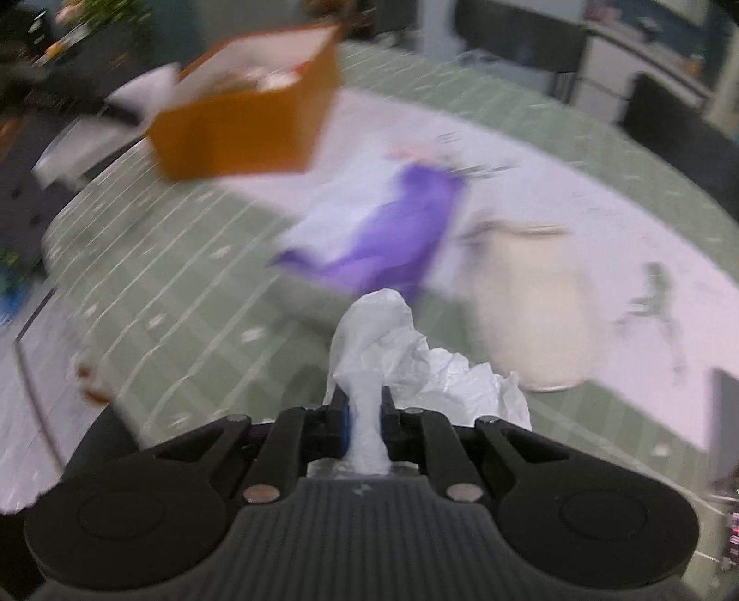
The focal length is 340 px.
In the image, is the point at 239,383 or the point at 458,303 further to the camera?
the point at 458,303

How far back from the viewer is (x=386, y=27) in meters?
2.421

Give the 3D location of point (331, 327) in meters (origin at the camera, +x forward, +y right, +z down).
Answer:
(0.289, -0.029, 0.013)

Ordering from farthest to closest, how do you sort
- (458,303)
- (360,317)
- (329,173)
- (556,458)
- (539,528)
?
(329,173)
(458,303)
(360,317)
(556,458)
(539,528)

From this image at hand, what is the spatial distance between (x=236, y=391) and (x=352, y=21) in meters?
3.126

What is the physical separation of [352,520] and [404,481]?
0.045ft

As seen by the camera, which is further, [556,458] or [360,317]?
[360,317]

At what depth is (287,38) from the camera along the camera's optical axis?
45.2 cm

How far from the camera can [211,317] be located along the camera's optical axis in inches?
11.70

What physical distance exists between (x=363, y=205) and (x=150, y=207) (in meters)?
0.325

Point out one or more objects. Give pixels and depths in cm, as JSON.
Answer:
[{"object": "crumpled white plastic bag", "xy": [402, 356], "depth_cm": 14.2}]

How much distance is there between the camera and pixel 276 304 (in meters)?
0.302

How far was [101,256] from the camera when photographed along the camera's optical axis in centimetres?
34.6

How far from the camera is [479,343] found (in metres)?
0.277

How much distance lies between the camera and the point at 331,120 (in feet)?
1.494

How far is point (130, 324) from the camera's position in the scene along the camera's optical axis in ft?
0.969

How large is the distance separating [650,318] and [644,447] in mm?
142

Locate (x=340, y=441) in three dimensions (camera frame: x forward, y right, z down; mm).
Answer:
(91, -7, 36)
